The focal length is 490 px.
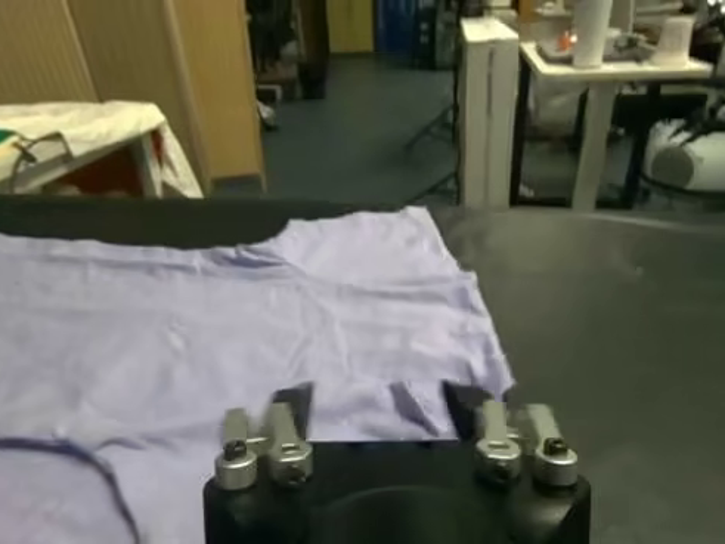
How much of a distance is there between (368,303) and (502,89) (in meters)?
0.916

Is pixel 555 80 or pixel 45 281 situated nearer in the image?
pixel 45 281

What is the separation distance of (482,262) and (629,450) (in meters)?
0.227

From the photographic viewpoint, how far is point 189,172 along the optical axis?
1327 millimetres

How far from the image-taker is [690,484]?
0.842 ft

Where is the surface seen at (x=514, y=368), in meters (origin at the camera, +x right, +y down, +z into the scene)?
(0.107, 0.068, 0.343)

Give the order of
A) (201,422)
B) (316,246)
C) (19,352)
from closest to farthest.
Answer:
(201,422) → (19,352) → (316,246)

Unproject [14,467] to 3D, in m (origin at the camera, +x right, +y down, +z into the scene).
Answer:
(-0.210, 0.118, 0.286)

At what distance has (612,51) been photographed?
1.234 m

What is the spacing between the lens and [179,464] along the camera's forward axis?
0.927 feet

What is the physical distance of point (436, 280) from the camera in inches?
16.98

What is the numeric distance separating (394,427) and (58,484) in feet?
0.655

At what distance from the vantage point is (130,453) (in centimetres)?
28.8

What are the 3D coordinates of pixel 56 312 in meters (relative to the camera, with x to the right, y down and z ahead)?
(-0.283, 0.038, 0.443)

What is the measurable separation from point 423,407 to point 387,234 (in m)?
0.239

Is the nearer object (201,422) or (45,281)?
(201,422)

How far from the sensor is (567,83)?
3.975 feet

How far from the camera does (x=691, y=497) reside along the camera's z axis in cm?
25.0

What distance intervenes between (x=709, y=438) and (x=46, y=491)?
384 millimetres

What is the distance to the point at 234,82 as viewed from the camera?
7.792 ft

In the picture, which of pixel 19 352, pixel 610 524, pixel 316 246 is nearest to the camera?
pixel 610 524

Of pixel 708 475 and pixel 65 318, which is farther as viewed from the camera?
pixel 65 318

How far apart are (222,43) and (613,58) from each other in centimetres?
174.5
